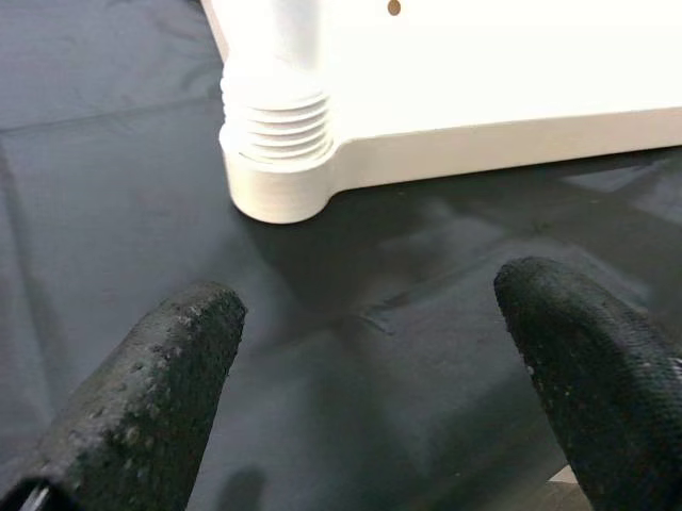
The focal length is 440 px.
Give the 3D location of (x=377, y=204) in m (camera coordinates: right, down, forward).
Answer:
(0.016, -0.027, 0.233)

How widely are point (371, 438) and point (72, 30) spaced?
353mm

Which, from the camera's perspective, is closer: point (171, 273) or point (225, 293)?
point (225, 293)

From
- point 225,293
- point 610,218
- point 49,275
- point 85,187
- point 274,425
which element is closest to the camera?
point 225,293

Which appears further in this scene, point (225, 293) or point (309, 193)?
point (309, 193)

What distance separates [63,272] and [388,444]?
14.9 centimetres

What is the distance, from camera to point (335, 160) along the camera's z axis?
0.737 feet

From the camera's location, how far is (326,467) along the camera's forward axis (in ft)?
0.48

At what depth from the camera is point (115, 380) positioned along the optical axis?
62 millimetres

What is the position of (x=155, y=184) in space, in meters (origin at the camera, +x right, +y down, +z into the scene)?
(-0.099, -0.037, 0.221)

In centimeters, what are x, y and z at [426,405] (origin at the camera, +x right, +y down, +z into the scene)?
(3.1, 5.8, 16.7)

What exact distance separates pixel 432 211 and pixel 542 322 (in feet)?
0.51

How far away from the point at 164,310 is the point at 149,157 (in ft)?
0.60

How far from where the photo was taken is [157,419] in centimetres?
6.3

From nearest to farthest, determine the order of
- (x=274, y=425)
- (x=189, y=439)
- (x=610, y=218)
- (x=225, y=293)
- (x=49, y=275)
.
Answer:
1. (x=189, y=439)
2. (x=225, y=293)
3. (x=274, y=425)
4. (x=49, y=275)
5. (x=610, y=218)

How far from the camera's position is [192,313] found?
8.0 cm

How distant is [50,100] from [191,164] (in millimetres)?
106

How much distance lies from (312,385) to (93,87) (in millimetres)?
241

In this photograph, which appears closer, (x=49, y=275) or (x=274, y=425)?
(x=274, y=425)

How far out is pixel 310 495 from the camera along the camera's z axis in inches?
5.54

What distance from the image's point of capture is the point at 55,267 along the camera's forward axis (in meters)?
0.18

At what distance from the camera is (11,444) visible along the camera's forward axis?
0.444 ft

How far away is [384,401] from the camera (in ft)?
0.54
